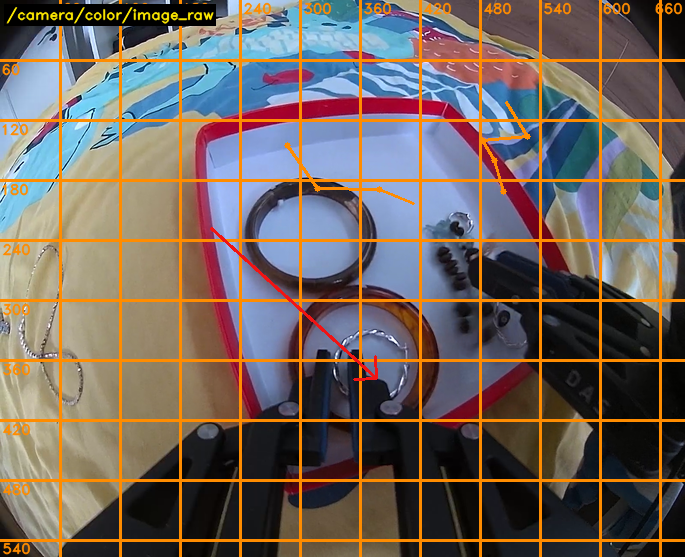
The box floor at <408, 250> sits 15.4 centimeters from the camera.
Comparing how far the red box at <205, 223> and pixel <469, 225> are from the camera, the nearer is the red box at <205, 223>.
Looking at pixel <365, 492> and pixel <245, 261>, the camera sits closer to pixel <365, 492>.
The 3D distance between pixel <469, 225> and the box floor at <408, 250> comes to 5.8 centimeters.
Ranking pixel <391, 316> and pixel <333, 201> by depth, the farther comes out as pixel <333, 201>.
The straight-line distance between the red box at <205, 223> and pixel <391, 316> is 10.5 centimeters.
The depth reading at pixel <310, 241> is 14.7 centimeters.
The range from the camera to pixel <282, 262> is 14.0 centimeters.
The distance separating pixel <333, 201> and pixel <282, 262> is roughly 5.2 centimeters.
